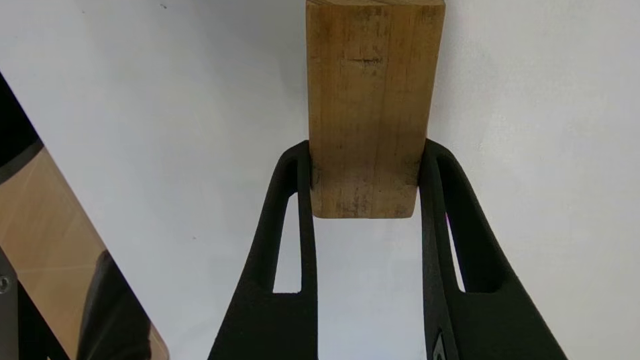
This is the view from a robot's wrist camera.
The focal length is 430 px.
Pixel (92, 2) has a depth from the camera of 15 cm.
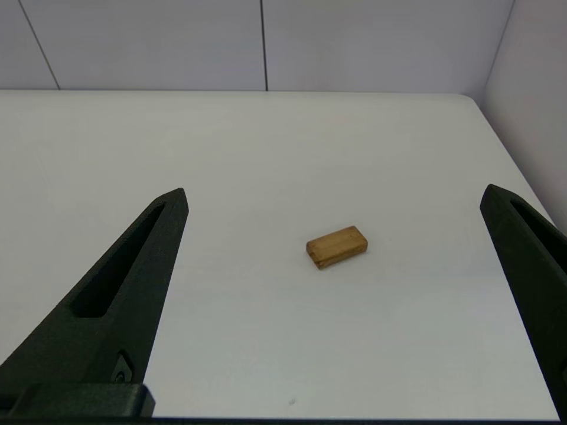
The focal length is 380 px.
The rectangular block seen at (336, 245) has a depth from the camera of 40 cm.
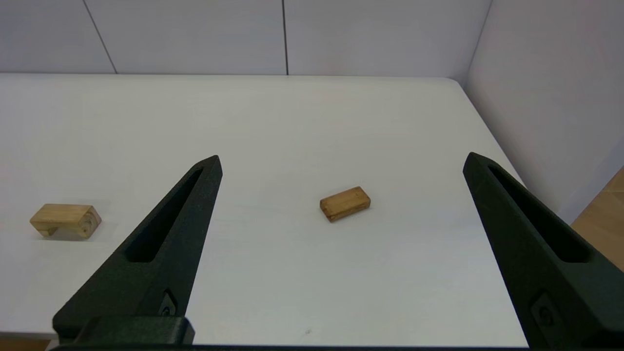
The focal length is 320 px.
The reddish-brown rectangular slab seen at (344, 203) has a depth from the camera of 40 cm.
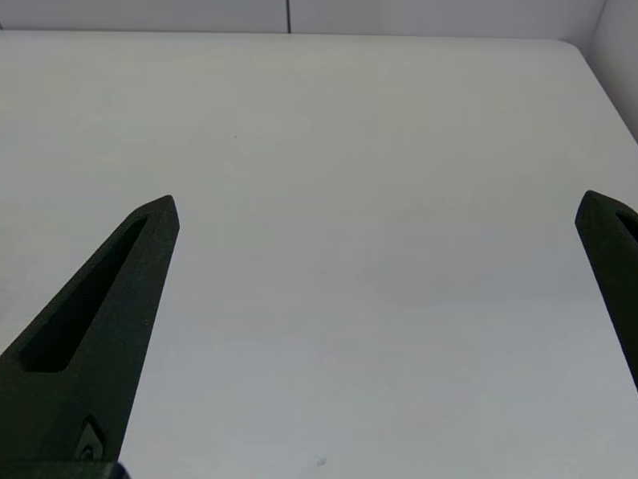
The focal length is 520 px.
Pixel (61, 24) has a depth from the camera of 71 cm.
